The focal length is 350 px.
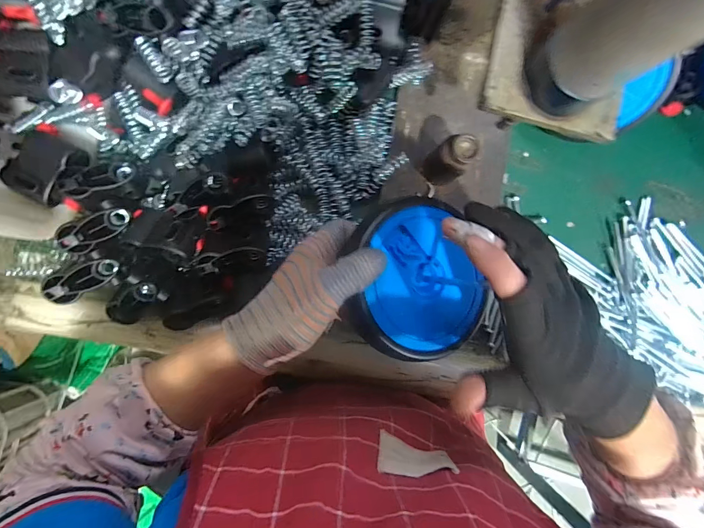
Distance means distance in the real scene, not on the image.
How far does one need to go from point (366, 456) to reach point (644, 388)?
0.196m

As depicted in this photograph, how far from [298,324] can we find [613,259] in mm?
414

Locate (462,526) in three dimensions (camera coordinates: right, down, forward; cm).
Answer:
(6.6, 15.7, 20.9)

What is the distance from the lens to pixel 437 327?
0.285m

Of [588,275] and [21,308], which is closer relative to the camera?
[21,308]

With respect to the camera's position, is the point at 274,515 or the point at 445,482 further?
the point at 445,482

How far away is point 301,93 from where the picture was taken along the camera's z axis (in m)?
0.379

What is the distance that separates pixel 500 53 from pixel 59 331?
44.0 centimetres

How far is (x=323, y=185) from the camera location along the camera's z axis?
0.386m

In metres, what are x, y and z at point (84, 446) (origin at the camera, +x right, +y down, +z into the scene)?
(-0.187, 0.128, 0.246)

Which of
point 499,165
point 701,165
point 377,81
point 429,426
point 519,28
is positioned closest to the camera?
point 519,28

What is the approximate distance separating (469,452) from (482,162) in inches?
12.01

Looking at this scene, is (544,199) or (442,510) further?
(544,199)

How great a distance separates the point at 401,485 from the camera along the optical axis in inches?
9.70

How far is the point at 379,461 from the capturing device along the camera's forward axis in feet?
0.867

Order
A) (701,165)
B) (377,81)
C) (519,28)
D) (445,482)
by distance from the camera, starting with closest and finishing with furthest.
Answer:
(519,28)
(445,482)
(377,81)
(701,165)

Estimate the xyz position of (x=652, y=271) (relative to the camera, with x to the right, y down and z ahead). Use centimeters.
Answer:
(37.4, 0.9, 43.6)

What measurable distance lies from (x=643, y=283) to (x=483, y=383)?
354mm

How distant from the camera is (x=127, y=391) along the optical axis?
9.88 inches

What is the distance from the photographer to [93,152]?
35.7 centimetres

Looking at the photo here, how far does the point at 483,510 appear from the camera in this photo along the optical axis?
0.232 meters

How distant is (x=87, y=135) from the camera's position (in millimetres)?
356

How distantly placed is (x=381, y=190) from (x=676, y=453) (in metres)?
0.333
